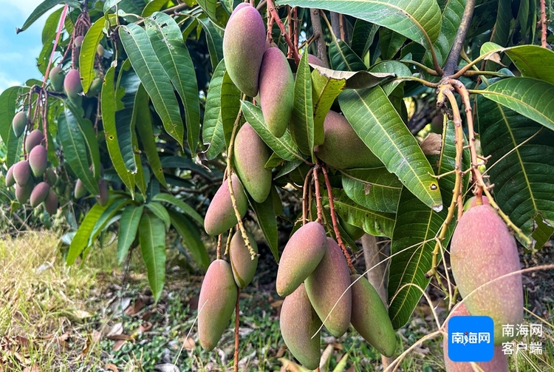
Relative to the camera, the mango @ (488, 265) sits at a depth of 363 mm.
Comparing pixel (176, 49) and the green leaf @ (419, 238), the more distant object is pixel (176, 49).
The segment joining the tree branch @ (318, 36) and the long narrow leaf @ (177, 68) has a length of 211 mm.
From where the picture was taken, the thin twig @ (336, 220) is about 514 mm away.
The camera is separated from pixel (221, 306) by 553 mm.
Comparing pixel (507, 143) and the long narrow leaf @ (177, 68), the more distant object is the long narrow leaf @ (177, 68).
